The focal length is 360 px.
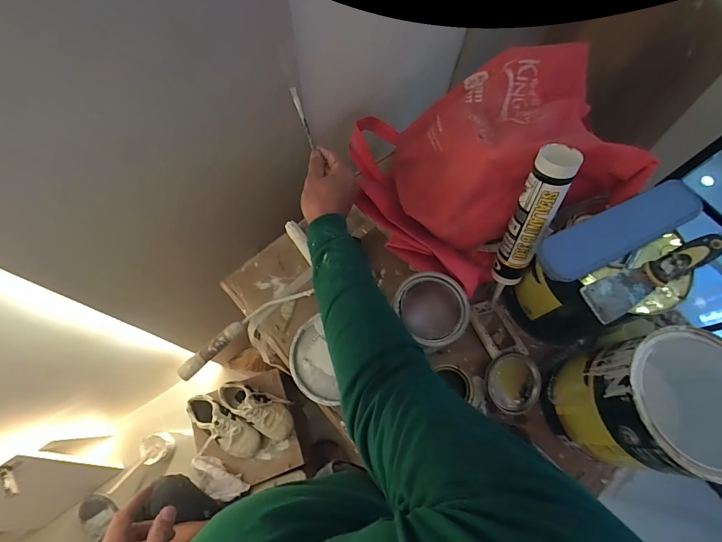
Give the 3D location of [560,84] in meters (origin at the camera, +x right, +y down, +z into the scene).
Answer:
(0.298, -0.278, 0.541)

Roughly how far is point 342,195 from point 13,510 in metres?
1.523

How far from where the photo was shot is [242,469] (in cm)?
108.9

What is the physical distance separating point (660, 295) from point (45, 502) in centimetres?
178.8

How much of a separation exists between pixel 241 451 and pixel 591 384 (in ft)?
3.232

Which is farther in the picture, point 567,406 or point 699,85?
point 699,85

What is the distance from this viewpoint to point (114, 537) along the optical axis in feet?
1.306

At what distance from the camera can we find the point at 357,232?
672mm

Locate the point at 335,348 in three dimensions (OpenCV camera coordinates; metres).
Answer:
(-0.030, 0.094, 0.438)

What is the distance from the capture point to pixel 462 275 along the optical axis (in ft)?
1.746

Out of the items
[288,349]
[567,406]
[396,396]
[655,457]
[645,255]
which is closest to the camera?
[396,396]

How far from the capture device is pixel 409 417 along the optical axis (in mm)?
301

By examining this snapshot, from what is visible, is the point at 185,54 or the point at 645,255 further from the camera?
the point at 185,54

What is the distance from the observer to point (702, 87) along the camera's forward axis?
2.196 ft

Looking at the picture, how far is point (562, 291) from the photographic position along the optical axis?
54.0 cm

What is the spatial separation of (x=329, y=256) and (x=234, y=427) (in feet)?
2.814

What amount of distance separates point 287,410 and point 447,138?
96.7 cm

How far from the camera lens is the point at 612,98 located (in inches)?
28.68

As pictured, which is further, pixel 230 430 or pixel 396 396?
pixel 230 430

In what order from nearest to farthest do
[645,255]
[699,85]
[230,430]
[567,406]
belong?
[645,255]
[567,406]
[699,85]
[230,430]

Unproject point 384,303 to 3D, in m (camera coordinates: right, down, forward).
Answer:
(0.029, 0.040, 0.453)

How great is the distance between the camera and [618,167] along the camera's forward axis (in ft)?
1.409

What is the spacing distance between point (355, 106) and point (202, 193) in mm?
337
